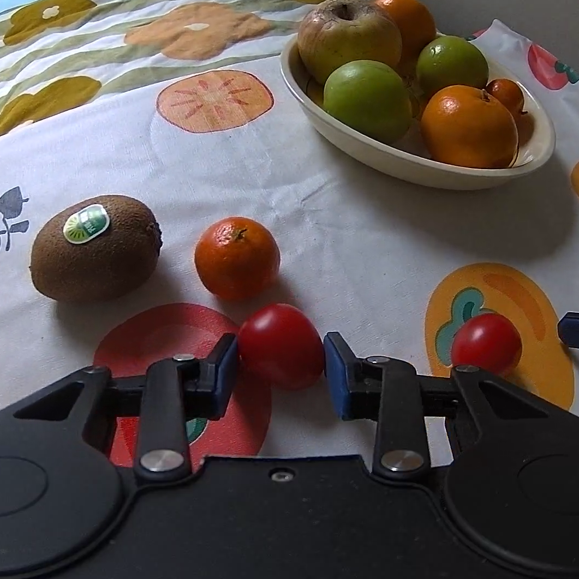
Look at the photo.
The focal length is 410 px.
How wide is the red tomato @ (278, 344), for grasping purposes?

3cm

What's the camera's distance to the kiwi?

16cm

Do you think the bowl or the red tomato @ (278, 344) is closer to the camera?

the red tomato

